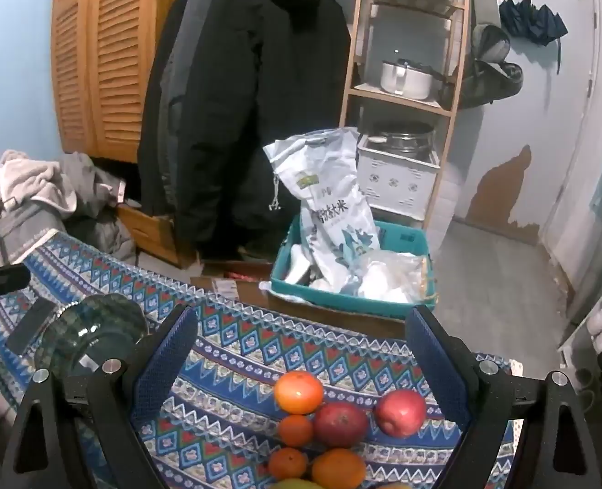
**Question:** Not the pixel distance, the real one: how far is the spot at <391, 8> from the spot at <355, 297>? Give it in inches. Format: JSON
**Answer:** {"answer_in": 36.8}

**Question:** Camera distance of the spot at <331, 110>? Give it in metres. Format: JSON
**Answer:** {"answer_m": 0.706}

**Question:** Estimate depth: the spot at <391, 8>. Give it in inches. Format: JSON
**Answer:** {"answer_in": 26.4}

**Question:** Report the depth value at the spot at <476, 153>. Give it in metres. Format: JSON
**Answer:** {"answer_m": 1.273}

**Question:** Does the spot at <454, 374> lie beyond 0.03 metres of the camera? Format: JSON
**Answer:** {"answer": true}

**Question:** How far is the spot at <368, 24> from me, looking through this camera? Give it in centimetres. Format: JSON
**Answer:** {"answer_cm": 73.4}

